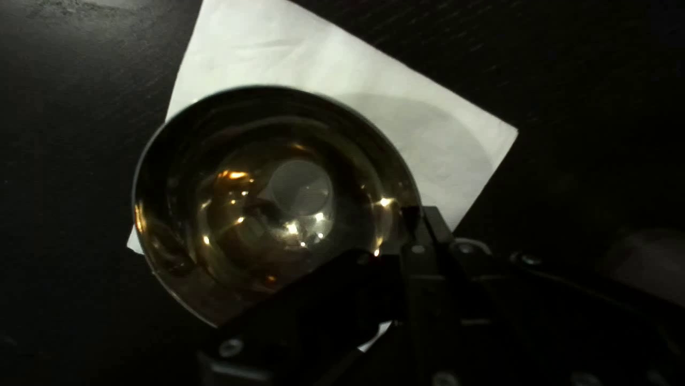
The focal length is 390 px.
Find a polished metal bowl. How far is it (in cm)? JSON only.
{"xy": [235, 209], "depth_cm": 20.1}
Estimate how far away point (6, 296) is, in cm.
26.4
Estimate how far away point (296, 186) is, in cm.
20.5
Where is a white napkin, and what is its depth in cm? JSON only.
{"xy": [257, 48], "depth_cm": 19.3}
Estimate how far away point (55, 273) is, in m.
0.254
